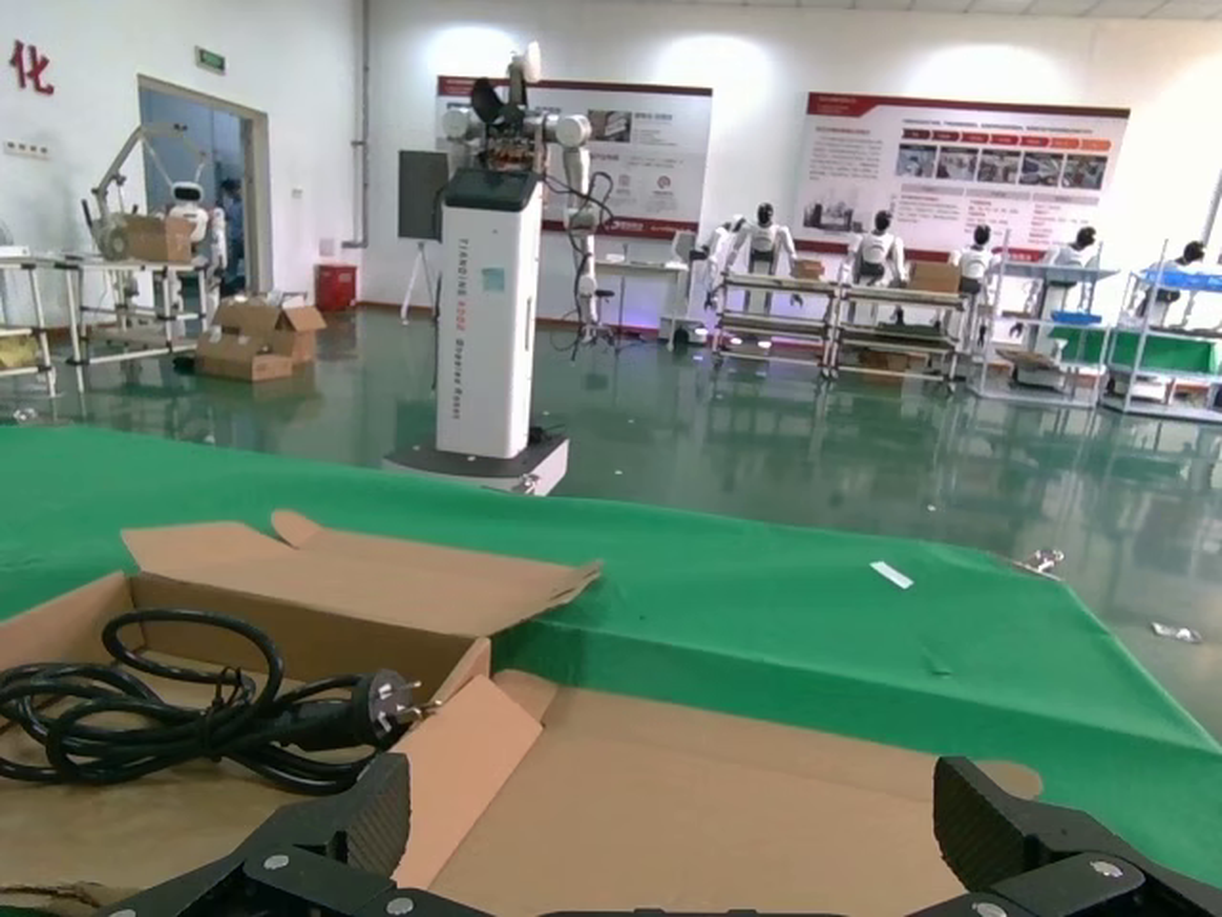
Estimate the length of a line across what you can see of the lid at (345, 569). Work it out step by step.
True size ≈ 30.9 cm
Endpoints: (125, 532), (558, 605)
Size in pixels = sqrt((558 - 125)^2 + (605 - 532)^2) = 439 px
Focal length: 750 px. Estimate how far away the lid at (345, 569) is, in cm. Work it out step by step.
Depth = focal length * true size / size in pixels = 750 * 30.9 / 439 = 52.8 cm
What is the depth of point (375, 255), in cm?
668.5
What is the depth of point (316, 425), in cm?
379.0
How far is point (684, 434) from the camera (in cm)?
401.4
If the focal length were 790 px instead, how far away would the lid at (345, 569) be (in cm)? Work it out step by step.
Depth = focal length * true size / size in pixels = 790 * 30.9 / 439 = 55.6 cm
